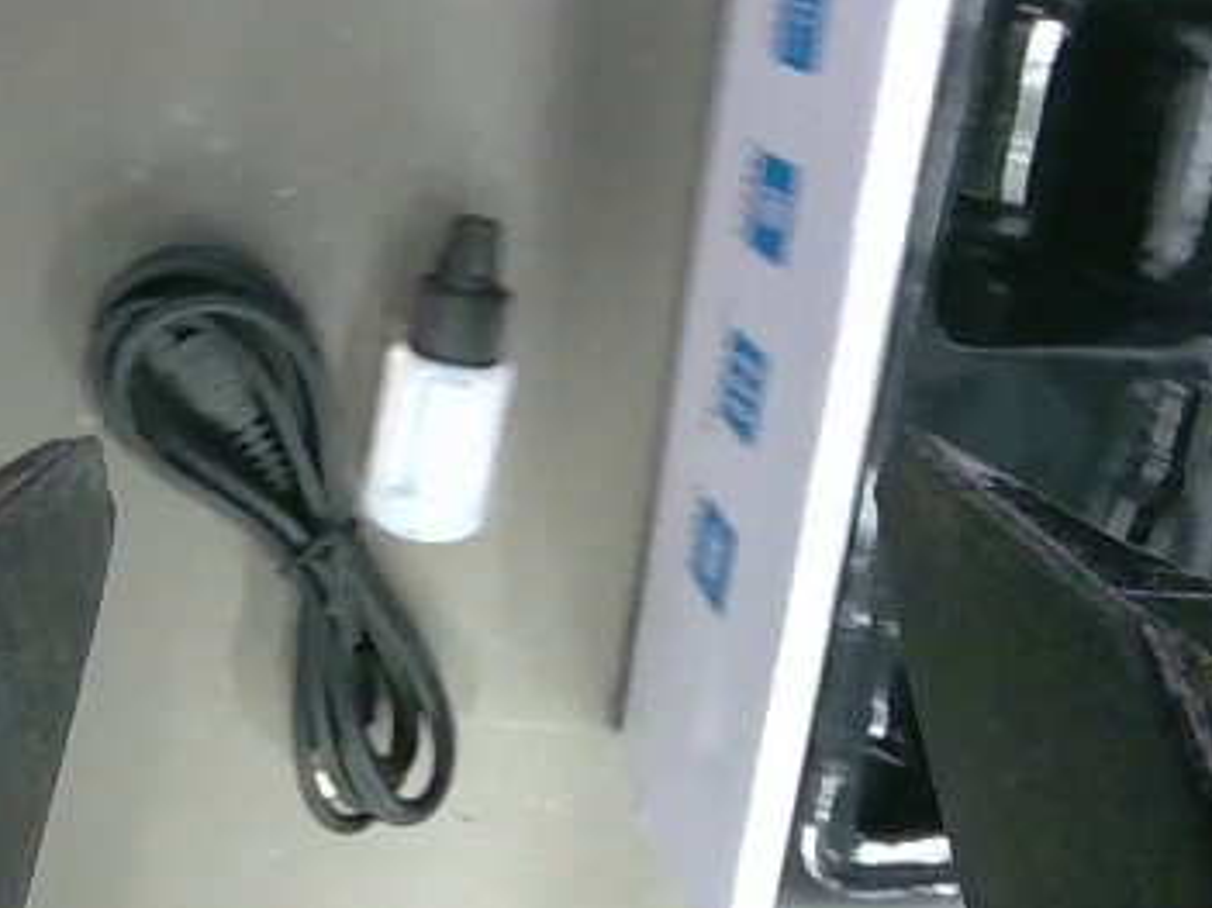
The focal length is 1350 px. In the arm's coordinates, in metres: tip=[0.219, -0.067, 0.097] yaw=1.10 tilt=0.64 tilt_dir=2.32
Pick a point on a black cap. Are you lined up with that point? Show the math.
Black cap: at (457, 329)
Going straight down, the gripper lands at: (371, 283)
Offset right in the image ≈ 0.012 m
Offset up in the image ≈ -0.005 m
Image right, in the arm's axes = (cos(yaw), sin(yaw)) = (cos(1.10), sin(1.10)) = (0.454, 0.891)
Image up, in the arm's axes = (-sin(yaw), cos(yaw)) = (-0.891, 0.454)
Move = offset right × image right + offset up × image up = 0.012 × (0.454, 0.891) + (-0.005) × (-0.891, 0.454) = (0.010, 0.008) m
Target = tip + move = (0.219, -0.067) + (0.010, 0.008) = (0.229, -0.059) m
Length of the move = √(0.010² + 0.008²) = 0.013 m
Lined up (within 0.02 m)? 0.013 < 0.02, so yes
